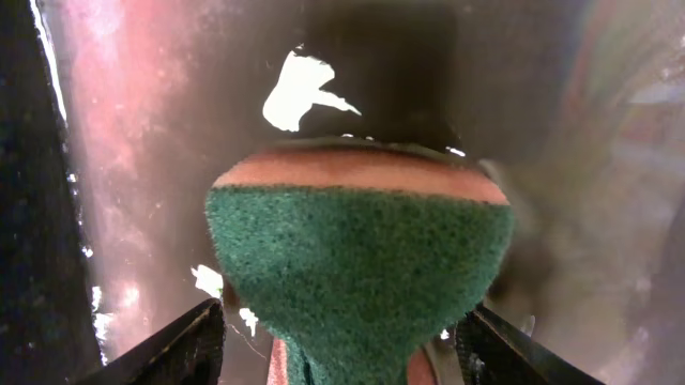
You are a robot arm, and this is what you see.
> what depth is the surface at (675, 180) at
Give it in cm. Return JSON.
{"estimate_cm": 7.9}
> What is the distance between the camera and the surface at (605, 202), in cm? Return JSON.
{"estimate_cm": 8.3}
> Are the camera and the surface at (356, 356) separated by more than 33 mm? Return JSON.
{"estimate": true}
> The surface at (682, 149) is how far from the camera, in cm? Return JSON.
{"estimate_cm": 7.7}
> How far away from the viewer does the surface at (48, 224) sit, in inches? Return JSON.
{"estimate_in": 3.5}
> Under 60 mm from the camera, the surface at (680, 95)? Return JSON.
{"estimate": false}
